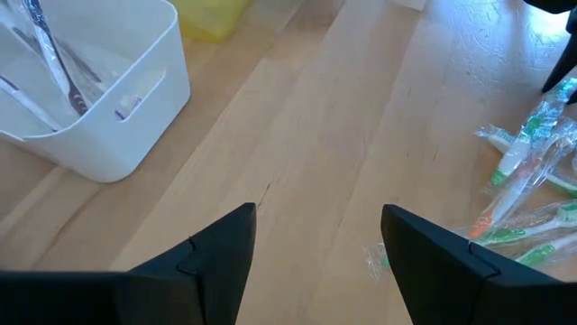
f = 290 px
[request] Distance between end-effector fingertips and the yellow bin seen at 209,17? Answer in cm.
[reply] 28
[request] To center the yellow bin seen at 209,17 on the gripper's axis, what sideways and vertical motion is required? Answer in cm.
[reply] 10 left; 10 up
